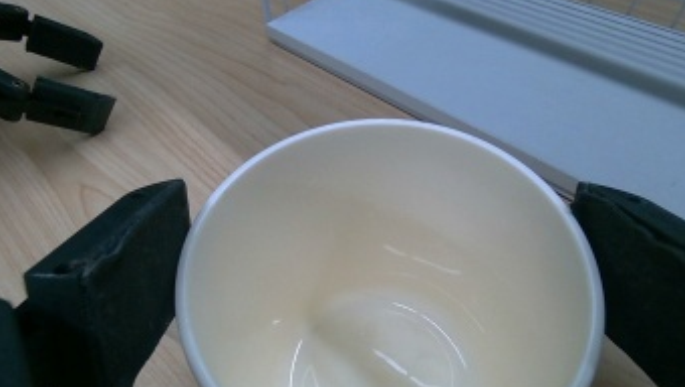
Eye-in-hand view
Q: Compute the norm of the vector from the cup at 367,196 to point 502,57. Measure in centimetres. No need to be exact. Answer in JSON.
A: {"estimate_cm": 18}
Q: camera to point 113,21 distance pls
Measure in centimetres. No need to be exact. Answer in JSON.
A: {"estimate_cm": 35}
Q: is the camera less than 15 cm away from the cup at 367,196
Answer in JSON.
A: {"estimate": true}
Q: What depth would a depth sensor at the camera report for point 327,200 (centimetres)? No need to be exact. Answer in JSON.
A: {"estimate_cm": 11}
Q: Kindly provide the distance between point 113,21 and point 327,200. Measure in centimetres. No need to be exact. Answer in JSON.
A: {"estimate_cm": 33}
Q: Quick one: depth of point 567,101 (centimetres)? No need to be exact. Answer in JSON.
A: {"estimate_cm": 23}
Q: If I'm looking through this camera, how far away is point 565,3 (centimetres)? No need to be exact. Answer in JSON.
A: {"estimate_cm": 29}
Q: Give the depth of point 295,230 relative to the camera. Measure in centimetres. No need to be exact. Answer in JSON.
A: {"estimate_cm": 11}
